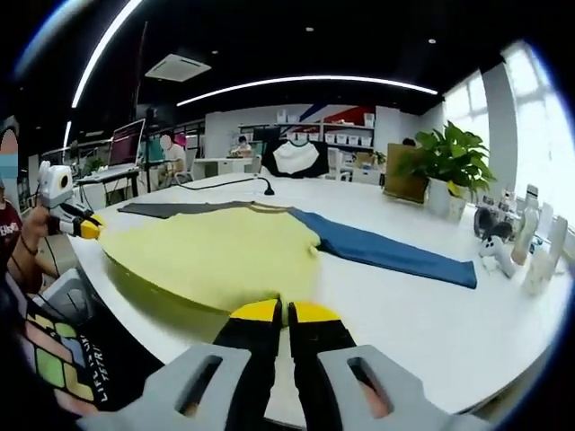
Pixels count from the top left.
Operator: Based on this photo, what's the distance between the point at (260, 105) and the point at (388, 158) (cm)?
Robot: I'd say 566.4cm.
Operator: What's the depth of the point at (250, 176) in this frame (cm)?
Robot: Looks like 114.3cm.
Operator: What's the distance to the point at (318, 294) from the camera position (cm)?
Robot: Estimated at 20.4cm.
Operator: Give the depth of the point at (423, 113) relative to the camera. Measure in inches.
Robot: Around 139.8in.
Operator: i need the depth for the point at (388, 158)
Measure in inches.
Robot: Estimated at 30.7in.
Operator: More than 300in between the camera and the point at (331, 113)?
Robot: No.
